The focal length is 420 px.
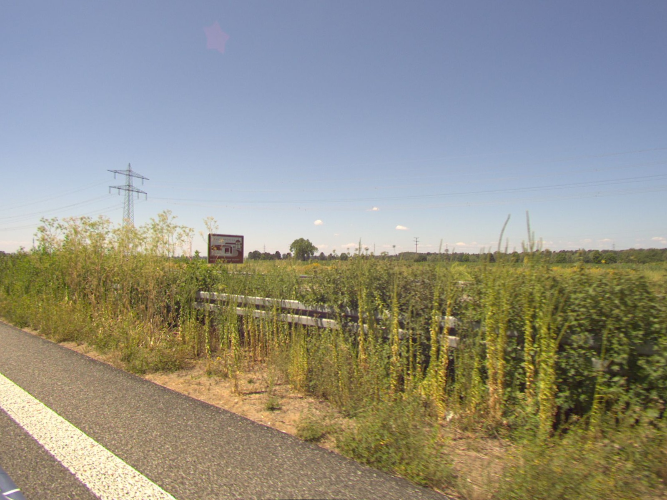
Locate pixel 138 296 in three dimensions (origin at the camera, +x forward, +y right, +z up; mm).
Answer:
(7478, -3612, -846)

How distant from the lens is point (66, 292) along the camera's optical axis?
28.8 ft

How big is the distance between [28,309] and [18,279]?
2.88 metres

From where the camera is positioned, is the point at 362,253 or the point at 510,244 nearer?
the point at 510,244

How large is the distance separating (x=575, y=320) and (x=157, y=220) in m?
5.95

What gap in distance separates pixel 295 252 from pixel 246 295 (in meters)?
1.57

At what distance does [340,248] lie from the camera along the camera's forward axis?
18.2 feet

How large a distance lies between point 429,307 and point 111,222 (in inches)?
248

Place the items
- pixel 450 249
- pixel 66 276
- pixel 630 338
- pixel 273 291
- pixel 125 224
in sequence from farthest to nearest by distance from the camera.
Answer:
pixel 66 276, pixel 125 224, pixel 273 291, pixel 450 249, pixel 630 338

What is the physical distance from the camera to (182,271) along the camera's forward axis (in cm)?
745

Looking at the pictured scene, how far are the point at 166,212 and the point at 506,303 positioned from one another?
513 cm

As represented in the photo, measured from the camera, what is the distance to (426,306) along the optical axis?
14.5 ft

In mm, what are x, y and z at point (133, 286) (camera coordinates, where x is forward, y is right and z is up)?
(7939, -3930, -701)

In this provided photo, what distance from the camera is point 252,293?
21.0 feet

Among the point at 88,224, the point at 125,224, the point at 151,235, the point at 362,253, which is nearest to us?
the point at 362,253

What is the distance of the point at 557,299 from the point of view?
3.50m

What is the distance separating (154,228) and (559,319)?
6.47 metres

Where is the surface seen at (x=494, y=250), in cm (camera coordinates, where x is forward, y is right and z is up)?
(368, 138, -1)

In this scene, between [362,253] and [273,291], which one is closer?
[362,253]

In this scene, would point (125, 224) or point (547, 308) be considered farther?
point (125, 224)

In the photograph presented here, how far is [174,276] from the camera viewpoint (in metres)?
7.15

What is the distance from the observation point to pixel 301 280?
5.51m

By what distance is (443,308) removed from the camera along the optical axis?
14.3 feet
